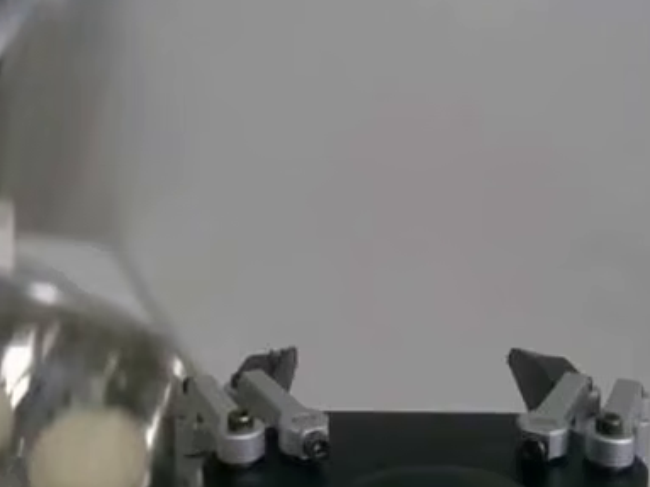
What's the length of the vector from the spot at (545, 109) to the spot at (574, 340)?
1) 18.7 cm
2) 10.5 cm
1) 18.7 cm
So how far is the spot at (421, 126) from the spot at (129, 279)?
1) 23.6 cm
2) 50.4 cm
2) 50.4 cm
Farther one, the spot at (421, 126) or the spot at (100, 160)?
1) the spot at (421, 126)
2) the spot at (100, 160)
2) the spot at (100, 160)
